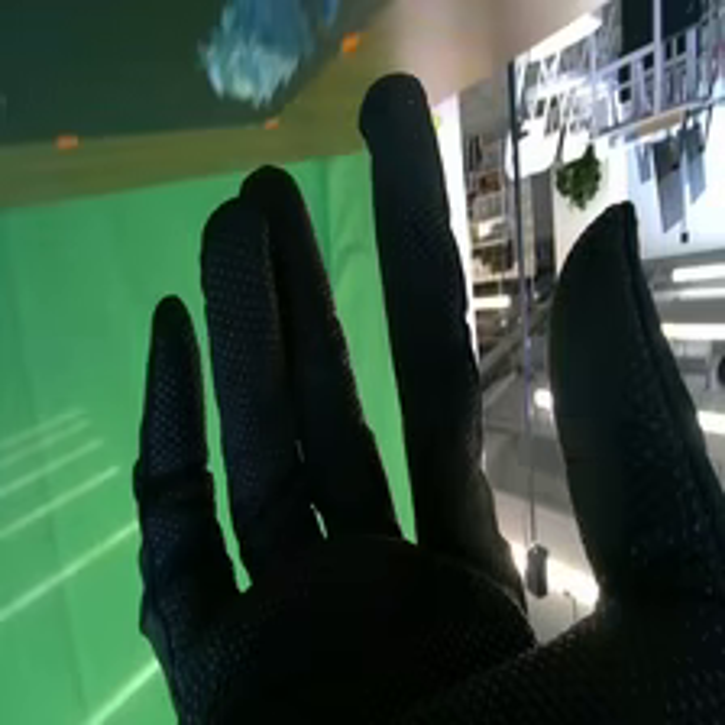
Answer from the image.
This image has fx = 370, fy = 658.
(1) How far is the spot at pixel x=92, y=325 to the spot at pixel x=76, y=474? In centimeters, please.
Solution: 15.1 cm
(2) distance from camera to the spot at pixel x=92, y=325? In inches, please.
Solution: Around 25.7 in.
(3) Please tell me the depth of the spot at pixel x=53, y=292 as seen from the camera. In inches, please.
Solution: Estimated at 24.3 in.
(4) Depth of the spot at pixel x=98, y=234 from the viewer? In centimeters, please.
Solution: Estimated at 65.8 cm.
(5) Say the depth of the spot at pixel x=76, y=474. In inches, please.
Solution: It's about 25.3 in away.
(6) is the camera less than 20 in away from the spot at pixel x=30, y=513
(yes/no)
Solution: no
